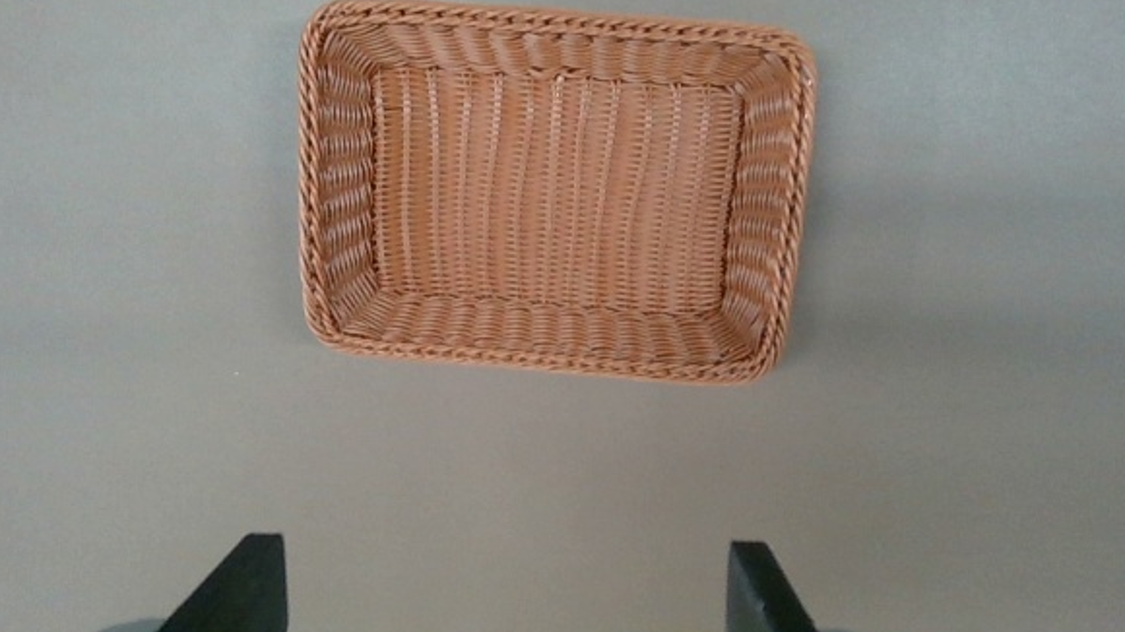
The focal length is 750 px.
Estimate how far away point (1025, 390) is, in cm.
59.5
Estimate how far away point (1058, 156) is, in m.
0.556
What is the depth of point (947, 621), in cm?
64.1
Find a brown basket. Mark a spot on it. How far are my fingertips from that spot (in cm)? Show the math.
Where the fingertips would meet: at (507, 581), depth ~ 16.4 cm
Brown basket: at (549, 30), depth ~ 49.6 cm
Forward = object depth - fingertip depth = 49.6 - 16.4 = 33.2 cm
Right of the fingertips ~ 0.7 cm
Down from the fingertips ~ -23.9 cm
Straight-line distance = sqrt(forward**2 + right**2 + down**2) = sqrt(33.2**2 + 0.7**2 + (-23.9)**2) = 40.9 cm
